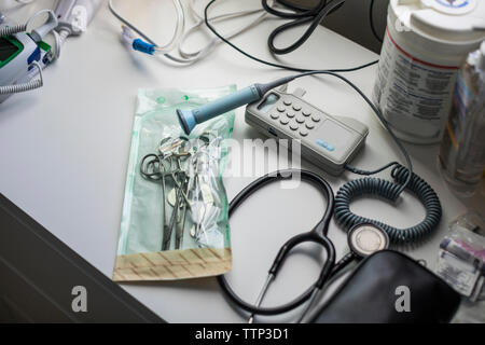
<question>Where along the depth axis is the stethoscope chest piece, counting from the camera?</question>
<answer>856mm.</answer>
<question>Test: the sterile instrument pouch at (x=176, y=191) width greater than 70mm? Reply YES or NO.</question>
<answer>YES.</answer>
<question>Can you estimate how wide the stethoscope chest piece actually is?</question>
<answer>42mm.</answer>
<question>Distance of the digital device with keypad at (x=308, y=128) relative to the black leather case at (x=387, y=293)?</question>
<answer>226mm.</answer>
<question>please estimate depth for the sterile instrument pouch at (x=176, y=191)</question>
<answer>911mm.</answer>
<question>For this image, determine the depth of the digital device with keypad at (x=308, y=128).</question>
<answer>934mm.</answer>
